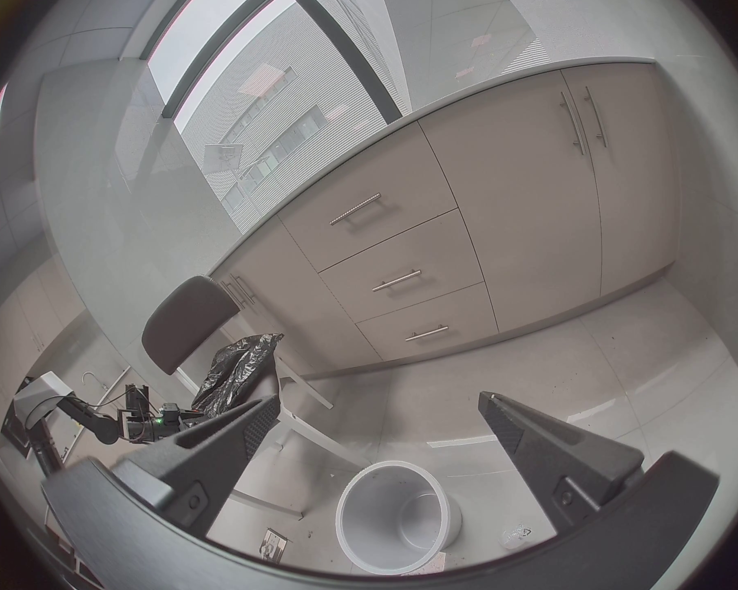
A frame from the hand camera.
Depth estimate for the spot at column 321, row 438, please. Tell me briefly.
It's about 19.4 inches away.

How far off is the spot at column 220, row 243 from whoever took this picture? Tell me briefly.
Looks like 44.9 inches.

Which is the far one, the spot at column 350, row 98 or the spot at column 186, row 311? Tell me briefly.
That's the spot at column 350, row 98.

Range to the spot at column 286, row 227? Tell me briefly.
Its depth is about 22.9 inches.

